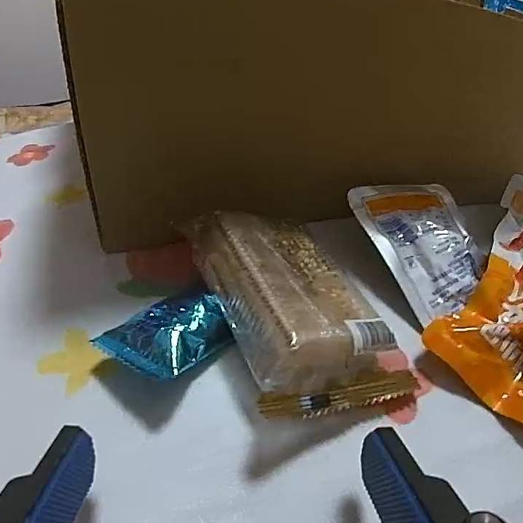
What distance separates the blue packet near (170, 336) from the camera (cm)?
15.0 centimeters, roughly.
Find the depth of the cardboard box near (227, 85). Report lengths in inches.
Roughly 6.1 inches.
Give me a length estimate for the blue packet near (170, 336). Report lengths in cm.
4.1 centimeters, roughly.
